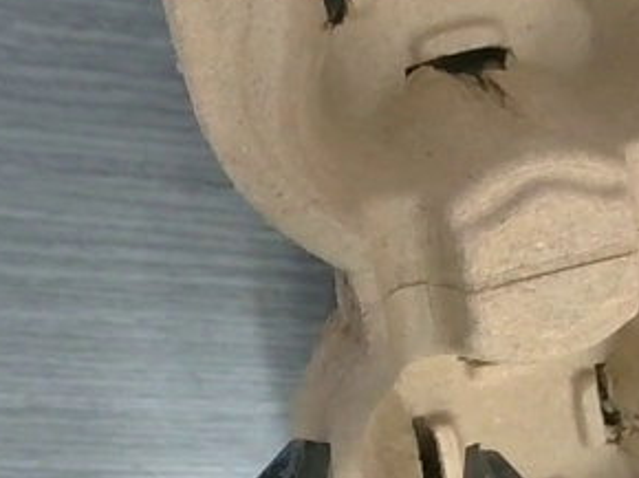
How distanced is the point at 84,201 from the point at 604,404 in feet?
0.418

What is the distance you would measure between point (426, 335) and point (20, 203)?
0.321 ft

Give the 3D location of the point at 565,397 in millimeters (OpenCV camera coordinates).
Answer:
(58, 37, 196)

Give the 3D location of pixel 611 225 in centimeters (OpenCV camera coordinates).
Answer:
(5.2, -0.2, 15.1)

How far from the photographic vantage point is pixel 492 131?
0.162 meters

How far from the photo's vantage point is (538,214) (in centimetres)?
14.9

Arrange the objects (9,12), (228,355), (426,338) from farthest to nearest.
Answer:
(228,355) > (9,12) > (426,338)

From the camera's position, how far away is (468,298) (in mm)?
144

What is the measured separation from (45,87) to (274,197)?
0.072 m

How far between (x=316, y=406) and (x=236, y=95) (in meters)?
0.058

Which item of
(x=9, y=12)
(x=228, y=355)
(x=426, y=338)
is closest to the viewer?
(x=426, y=338)

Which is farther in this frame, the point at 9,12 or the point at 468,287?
the point at 9,12

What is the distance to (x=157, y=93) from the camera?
0.192 meters

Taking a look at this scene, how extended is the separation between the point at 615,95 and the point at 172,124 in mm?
92

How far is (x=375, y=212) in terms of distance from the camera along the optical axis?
0.152 m

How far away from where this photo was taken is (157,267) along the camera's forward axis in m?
0.201

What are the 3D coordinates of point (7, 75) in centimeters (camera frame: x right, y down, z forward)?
(-6.2, -3.2, 18.8)

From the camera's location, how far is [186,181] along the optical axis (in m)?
0.197

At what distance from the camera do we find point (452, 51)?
18.0 cm

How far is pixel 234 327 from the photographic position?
20.7 centimetres

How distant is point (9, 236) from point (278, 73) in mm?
87

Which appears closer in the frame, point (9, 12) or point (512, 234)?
point (512, 234)

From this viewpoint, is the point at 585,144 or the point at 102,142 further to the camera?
the point at 102,142
